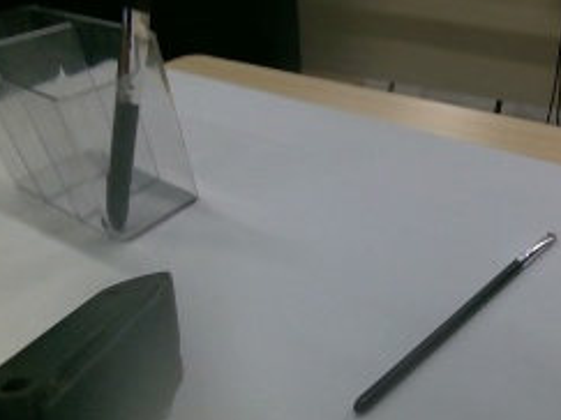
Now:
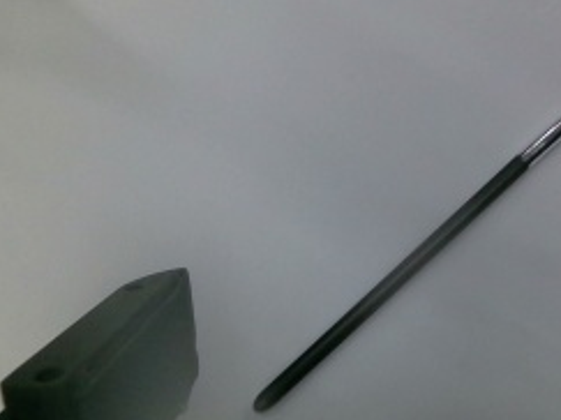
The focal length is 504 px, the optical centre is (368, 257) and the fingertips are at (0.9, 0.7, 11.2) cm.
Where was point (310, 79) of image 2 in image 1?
[371, 236]
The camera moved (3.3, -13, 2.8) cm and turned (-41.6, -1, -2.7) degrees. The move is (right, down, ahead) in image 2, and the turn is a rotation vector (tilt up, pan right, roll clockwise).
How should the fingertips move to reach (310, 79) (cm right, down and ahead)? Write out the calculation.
In image 1: (371, 236)
Lens distortion: small
With the camera's turn undone = (371, 236) rotated by (41.6, 1, 2.7) degrees = (396, -229)
Disparity in y = -229 - 79 = -308 px
Pixels from centre = -229 - 257 = -486 px
Depth = (focal length * move down - pixels from centre * move ahead) / disparity = (504 * (-13) - (-486) * 2.8) / (-308) = (-6552 - (-1360.8)) / (-308) = -5191.2 / (-308) = 16.9 cm
Right of the camera = (x - centre x) * depth / focal length = (310 - 368) * 16.9 / 504 = -1.9 cm
Down from the camera = (y - centre y) * depth / focal length = (79 - 257) * 16.9 / 504 = -6.0 cm
Offset = (right, down, depth) - fingertips = (-1.9, -6.0, 16.9) - (0.9, 0.7, 11.2) = (-2.8, -6.7, 5.7) cm
Would the fingertips close on that exact spot? no
